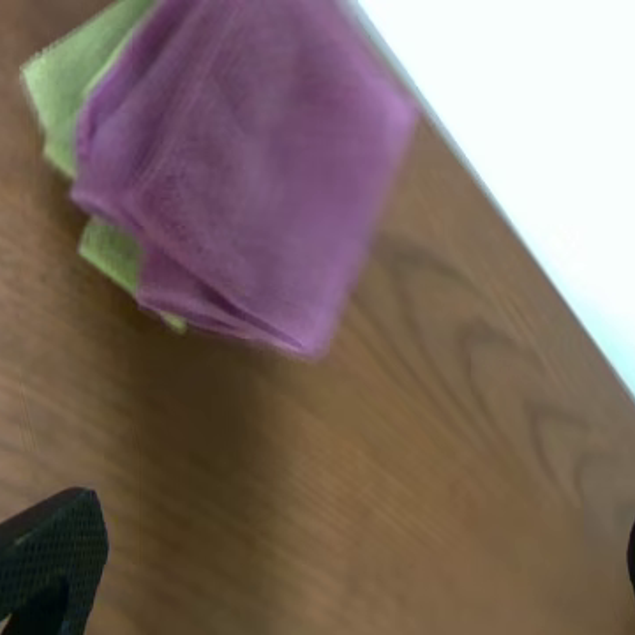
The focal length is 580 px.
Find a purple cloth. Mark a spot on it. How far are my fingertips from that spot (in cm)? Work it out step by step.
Where the fingertips would meet: pixel (357, 521), depth: about 9.5 cm
Purple cloth: pixel (246, 129), depth: about 22.5 cm
Ahead = object depth - fingertip depth = 22.5 - 9.5 = 13.0 cm
Right of the fingertips: about -4.5 cm
Down from the fingertips: about -10.8 cm
Straight-line distance = sqrt(ahead^2 + right^2 + down^2) = sqrt(13.0^2 + (-4.5)^2 + (-10.8)^2) = 17.5 cm
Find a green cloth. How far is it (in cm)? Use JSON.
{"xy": [62, 73], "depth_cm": 22.5}
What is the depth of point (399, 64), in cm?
37.3
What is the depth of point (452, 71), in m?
0.39
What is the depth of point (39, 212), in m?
0.24
